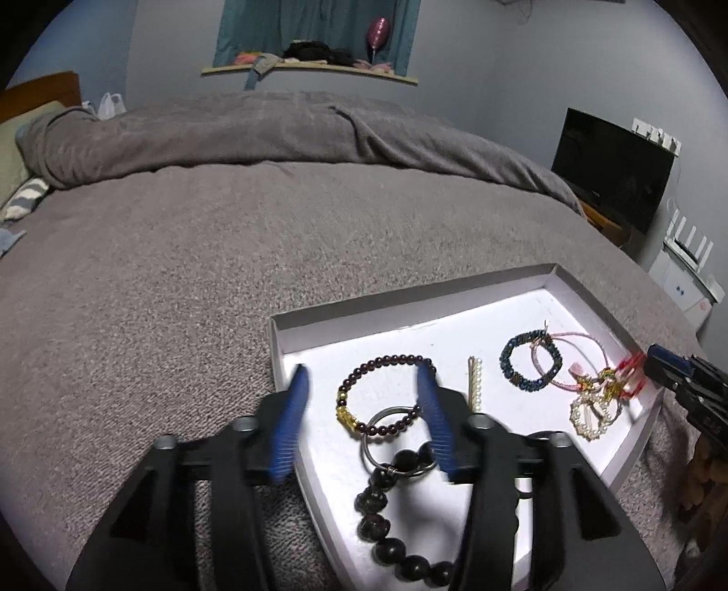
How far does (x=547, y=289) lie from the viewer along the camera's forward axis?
269 mm

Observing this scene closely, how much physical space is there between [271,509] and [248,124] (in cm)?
65.4

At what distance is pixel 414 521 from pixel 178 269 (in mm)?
277

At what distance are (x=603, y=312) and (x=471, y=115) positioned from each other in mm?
2426

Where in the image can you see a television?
[609, 168]

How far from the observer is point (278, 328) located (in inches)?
6.34

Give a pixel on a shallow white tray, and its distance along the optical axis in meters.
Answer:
(509, 281), 0.235 meters

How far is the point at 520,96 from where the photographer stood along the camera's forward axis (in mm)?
1467

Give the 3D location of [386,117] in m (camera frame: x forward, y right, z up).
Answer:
(0.556, 0.049, 0.428)

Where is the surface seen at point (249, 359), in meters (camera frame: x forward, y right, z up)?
(0.171, -0.076, -0.039)

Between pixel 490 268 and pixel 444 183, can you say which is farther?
pixel 444 183

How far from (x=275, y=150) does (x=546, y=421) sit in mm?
612

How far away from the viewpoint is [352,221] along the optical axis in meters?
0.333

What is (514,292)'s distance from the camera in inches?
9.77

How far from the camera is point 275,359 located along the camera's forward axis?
0.141 meters

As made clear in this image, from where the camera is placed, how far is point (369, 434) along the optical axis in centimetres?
13.9

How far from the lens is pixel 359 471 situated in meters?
0.126

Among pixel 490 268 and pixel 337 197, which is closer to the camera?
pixel 490 268

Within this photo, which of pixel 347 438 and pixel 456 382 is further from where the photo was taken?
pixel 456 382
